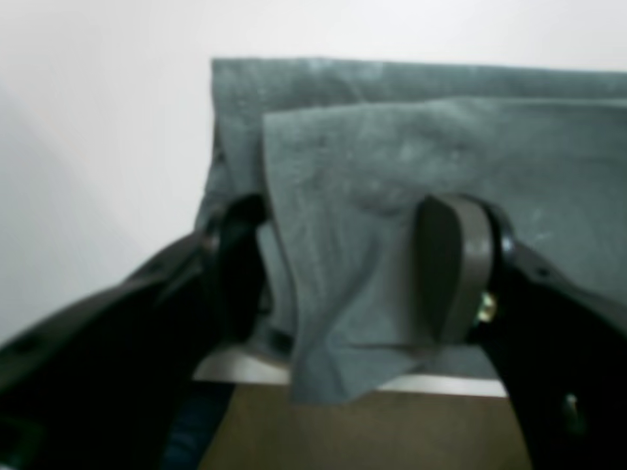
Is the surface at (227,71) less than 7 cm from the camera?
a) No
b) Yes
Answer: a) No
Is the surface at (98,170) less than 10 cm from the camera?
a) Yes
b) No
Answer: b) No
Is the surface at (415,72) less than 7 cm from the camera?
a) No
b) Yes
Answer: a) No
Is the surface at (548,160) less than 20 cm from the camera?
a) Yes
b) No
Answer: a) Yes
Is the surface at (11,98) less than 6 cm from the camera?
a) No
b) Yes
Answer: a) No
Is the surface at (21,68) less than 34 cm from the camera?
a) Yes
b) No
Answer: a) Yes
